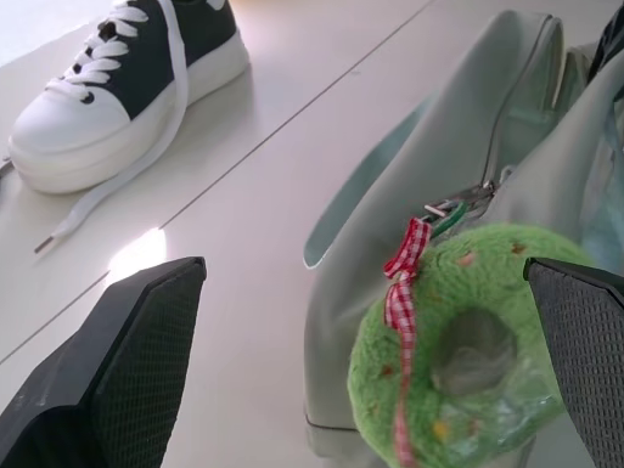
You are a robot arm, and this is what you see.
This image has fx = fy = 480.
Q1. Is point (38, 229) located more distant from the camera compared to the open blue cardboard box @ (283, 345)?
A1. I'd need a view that shows the open blue cardboard box, and this one doesn't.

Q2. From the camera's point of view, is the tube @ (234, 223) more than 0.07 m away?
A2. I can't answer that: there isn't a tube in the photo.

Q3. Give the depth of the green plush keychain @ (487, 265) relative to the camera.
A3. about 0.120 m

